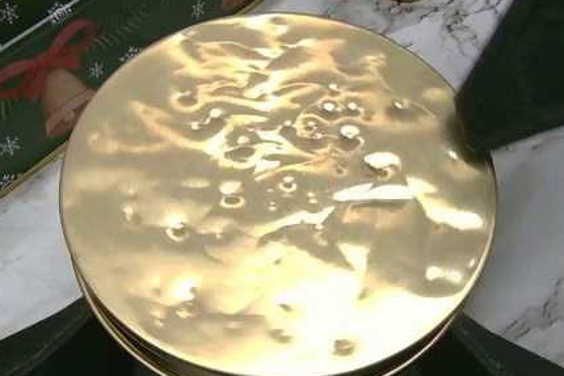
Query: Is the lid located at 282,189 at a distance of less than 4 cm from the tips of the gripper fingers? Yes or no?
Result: No
